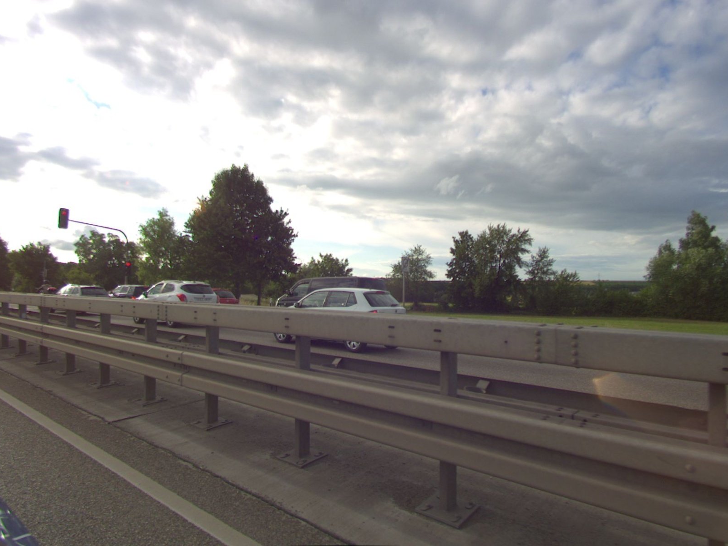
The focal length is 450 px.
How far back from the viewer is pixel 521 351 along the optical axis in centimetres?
1224

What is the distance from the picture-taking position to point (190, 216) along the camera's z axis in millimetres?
36238

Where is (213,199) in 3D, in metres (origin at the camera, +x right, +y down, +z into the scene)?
(-12.19, -5.83, 36.23)

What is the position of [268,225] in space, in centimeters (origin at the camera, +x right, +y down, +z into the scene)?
(-844, -409, 3977)

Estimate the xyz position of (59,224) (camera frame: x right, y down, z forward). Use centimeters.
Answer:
(-2094, -320, 3031)

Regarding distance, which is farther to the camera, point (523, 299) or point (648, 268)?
point (523, 299)

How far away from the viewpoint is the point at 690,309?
62.8 m

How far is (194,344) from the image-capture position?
11235mm

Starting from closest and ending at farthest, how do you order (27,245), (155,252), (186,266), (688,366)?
1. (688,366)
2. (186,266)
3. (155,252)
4. (27,245)

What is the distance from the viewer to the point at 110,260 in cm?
7720

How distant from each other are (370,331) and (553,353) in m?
5.03

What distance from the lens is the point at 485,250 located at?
245ft

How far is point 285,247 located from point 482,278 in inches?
1651

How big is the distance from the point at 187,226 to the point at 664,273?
62.2 meters

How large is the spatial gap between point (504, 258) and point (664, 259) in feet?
69.3

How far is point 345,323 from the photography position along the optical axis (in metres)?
10.5

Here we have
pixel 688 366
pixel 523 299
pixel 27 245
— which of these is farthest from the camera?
pixel 523 299

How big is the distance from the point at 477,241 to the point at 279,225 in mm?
49153

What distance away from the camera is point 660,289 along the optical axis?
66.5m

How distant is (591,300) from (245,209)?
56940 mm

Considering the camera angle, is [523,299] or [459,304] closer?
[523,299]

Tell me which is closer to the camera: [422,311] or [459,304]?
[422,311]

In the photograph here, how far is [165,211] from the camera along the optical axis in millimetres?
41375
